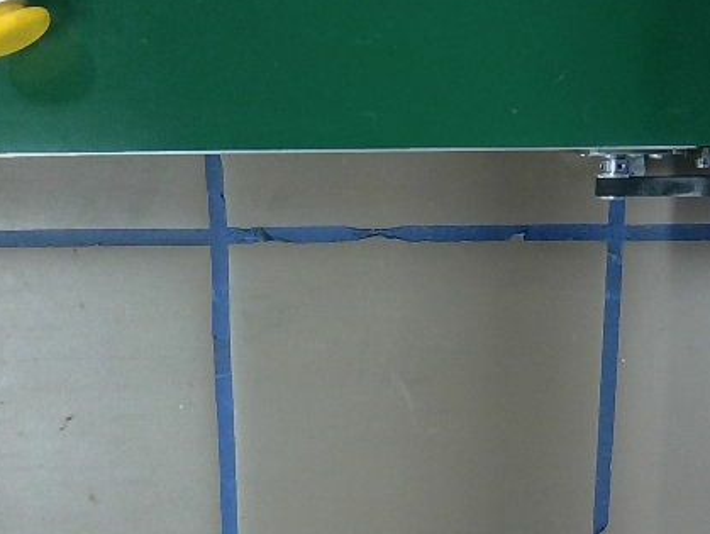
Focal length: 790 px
viewer distance to point (609, 239):
472 millimeters
point (305, 12) z distance from camera:
382 millimeters
depth of point (468, 94):
387 millimeters
camera-to-point (219, 82) distance:
386 millimeters
viewer distance to point (177, 105):
387 millimeters
